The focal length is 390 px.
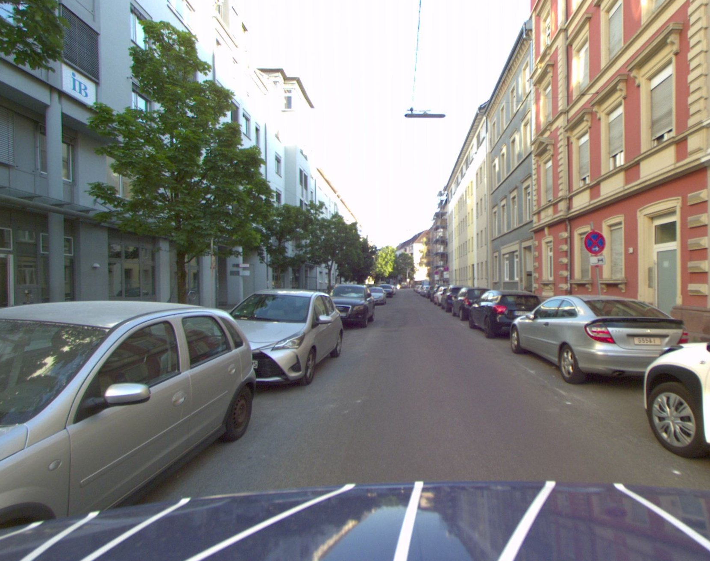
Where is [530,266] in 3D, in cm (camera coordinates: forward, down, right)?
(2081, -80, 1017)

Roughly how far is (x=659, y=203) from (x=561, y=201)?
19.5ft

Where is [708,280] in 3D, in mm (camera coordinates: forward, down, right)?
(7494, -18, 7960)

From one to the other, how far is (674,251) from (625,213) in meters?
2.30

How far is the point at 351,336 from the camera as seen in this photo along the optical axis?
1350cm

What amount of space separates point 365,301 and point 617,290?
9082 mm

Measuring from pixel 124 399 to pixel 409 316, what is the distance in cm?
1778

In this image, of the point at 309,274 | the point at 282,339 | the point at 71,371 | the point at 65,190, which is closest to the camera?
the point at 71,371

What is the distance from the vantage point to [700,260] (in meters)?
7.70

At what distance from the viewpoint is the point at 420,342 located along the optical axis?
11.1 m

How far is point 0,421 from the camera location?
2.40 meters

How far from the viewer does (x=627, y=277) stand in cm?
1062

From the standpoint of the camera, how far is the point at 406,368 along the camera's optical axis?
25.2ft

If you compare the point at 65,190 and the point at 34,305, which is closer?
the point at 34,305

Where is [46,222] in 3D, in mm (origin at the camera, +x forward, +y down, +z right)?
(12559, -1608, -8362)

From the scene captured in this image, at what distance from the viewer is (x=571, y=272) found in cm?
1460

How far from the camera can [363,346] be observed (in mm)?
11132

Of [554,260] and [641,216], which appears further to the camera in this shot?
[554,260]

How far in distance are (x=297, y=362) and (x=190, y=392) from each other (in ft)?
8.98

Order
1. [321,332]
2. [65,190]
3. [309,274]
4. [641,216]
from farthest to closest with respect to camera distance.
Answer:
[309,274] > [65,190] > [641,216] > [321,332]

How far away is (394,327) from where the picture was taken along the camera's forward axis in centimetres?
1565

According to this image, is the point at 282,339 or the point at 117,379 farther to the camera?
the point at 282,339

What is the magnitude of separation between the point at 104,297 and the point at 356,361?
973cm
